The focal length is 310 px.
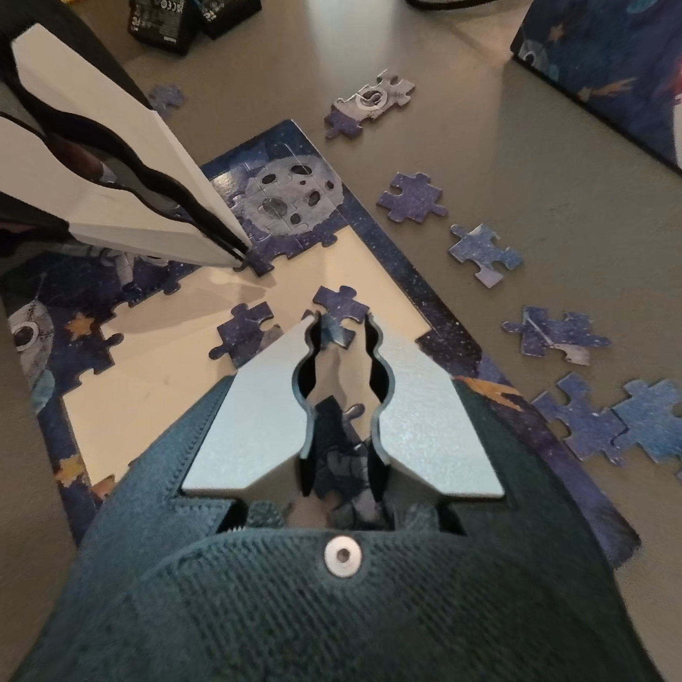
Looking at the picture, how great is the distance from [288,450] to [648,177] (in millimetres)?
250

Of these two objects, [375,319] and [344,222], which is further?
[344,222]

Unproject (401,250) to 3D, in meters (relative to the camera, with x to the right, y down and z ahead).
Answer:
(0.035, -0.053, 0.179)

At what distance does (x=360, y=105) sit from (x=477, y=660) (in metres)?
0.269

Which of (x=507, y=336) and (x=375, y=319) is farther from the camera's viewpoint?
(x=507, y=336)

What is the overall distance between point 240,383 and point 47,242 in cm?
21.0

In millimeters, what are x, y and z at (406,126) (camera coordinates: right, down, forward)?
(44, -143, 206)

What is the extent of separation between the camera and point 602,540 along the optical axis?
12.8cm

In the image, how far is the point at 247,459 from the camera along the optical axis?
0.229 ft

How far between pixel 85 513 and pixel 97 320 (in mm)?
103

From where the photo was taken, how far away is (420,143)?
201mm

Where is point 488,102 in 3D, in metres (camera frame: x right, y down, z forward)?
(0.099, -0.159, 0.206)

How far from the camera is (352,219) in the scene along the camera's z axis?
18.8 centimetres

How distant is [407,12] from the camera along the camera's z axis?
0.240 meters

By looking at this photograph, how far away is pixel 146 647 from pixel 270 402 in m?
0.051

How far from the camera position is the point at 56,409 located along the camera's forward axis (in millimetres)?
169

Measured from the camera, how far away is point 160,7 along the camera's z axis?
23.8 cm

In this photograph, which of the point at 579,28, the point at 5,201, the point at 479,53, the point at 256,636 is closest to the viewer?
the point at 256,636

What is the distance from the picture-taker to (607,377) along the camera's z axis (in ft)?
0.486

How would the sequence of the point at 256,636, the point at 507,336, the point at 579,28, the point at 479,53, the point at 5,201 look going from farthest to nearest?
the point at 479,53, the point at 579,28, the point at 507,336, the point at 5,201, the point at 256,636

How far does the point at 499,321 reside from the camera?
0.530 ft

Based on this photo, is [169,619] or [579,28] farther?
[579,28]

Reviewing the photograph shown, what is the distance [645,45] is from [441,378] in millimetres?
227
